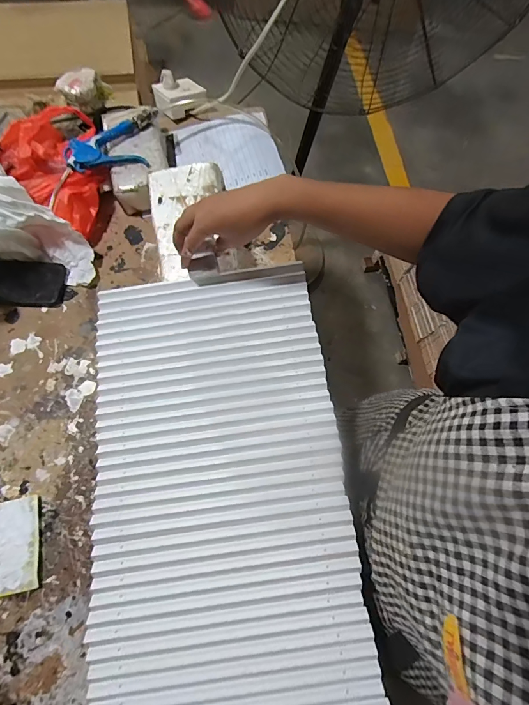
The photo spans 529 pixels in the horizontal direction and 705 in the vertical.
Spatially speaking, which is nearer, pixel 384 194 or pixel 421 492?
pixel 421 492

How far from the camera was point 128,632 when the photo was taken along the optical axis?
37.0cm

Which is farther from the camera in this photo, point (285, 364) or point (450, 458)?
point (285, 364)

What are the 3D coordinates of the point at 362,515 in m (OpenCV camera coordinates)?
(0.117, 0.195, 0.426)

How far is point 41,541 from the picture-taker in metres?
0.476

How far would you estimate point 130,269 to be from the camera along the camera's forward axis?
62.6 cm

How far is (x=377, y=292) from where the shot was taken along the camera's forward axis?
4.635ft

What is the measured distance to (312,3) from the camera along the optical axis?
0.663 metres

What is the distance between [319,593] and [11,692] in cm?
38.3

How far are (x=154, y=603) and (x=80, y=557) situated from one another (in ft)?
0.526

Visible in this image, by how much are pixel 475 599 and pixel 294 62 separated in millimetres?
959

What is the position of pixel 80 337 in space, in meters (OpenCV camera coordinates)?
(-0.299, -0.024, 0.580)

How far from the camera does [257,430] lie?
17.40 inches

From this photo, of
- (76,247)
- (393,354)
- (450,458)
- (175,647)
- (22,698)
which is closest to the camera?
(450,458)

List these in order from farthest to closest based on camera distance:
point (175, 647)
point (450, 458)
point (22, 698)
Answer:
point (22, 698) > point (175, 647) > point (450, 458)

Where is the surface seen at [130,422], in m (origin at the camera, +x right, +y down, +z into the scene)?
(-0.167, 0.087, 0.444)

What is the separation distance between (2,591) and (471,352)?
605 millimetres

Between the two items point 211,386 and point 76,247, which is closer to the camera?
point 211,386

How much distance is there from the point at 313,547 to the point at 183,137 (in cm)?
75.7

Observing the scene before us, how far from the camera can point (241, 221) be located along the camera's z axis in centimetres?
41.4

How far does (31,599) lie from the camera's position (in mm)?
453

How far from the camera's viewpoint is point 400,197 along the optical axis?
1.277 ft

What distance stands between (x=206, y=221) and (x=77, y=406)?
1.135ft
